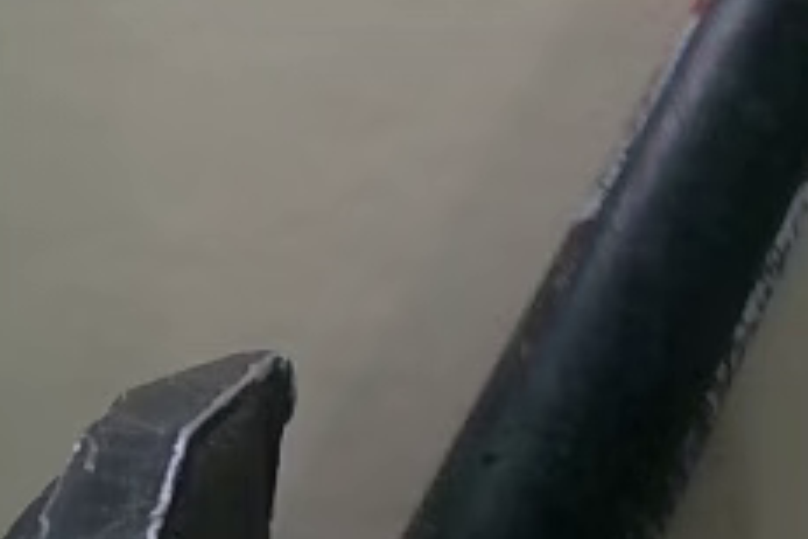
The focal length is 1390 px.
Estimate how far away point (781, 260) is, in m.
0.128
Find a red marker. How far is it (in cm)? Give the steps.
Pixel: (592, 428)
Edge pixels: (465, 423), (668, 517)
Span in the image = √((668 - 465)² + (517 - 423)²) = 224 px
Real span ≈ 1.8 cm
Depth = focal length × real span / span in the image = 1390 × 1.8 / 224 = 11.2 cm
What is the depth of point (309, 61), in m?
0.136
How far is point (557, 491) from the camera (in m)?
0.110
